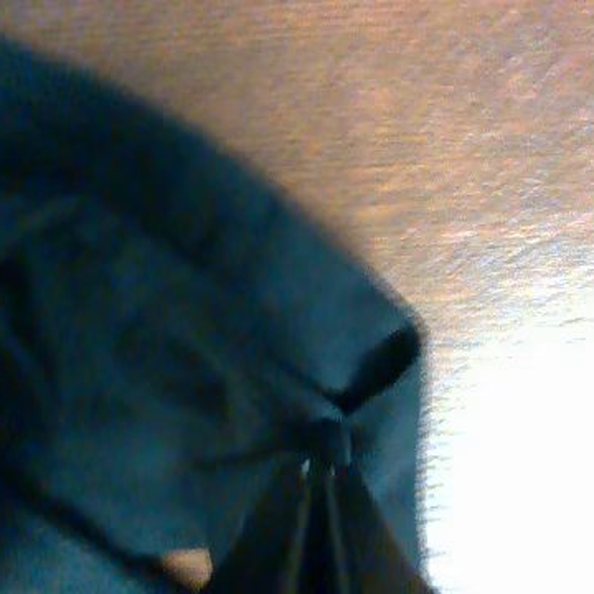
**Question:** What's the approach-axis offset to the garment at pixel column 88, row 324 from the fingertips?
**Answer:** About 3.3 cm.

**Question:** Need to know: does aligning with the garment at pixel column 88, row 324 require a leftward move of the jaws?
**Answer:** Yes.

